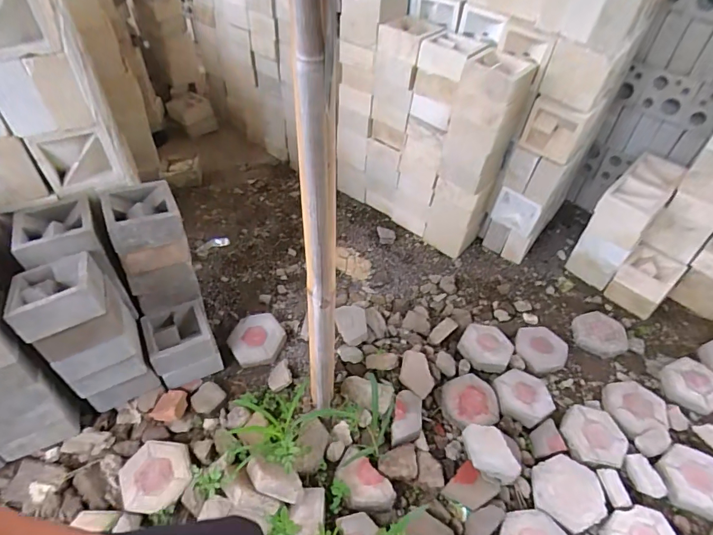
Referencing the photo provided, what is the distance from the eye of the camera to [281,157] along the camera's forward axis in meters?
2.552

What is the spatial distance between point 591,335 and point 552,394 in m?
0.339

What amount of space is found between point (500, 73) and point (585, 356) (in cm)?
119.9

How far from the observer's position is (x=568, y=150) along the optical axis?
5.642ft

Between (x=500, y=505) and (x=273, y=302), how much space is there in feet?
3.681

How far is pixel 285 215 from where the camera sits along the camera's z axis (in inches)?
88.76

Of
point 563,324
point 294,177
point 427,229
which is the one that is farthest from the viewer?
point 294,177

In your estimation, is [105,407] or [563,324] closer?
[105,407]

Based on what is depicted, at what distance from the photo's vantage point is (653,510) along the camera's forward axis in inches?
51.70

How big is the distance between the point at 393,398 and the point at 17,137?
1.393 metres

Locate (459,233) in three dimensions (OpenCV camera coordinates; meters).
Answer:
(0.489, -0.162, 2.016)

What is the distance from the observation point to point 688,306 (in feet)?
6.613

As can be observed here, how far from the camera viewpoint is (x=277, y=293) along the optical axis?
1.855 metres

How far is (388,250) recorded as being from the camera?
2113 mm

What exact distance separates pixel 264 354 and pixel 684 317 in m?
1.924

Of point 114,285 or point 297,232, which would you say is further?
point 297,232

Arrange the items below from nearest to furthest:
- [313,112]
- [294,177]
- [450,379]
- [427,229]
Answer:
1. [313,112]
2. [450,379]
3. [427,229]
4. [294,177]

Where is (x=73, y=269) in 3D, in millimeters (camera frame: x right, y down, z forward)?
(-793, 5, 1186)

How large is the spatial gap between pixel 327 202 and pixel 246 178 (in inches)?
69.25

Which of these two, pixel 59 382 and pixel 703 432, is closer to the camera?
pixel 59 382

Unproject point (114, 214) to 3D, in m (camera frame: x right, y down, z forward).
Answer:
(-0.735, -0.161, 1.287)

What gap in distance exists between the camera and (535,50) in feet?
5.426

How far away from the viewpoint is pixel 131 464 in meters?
1.320
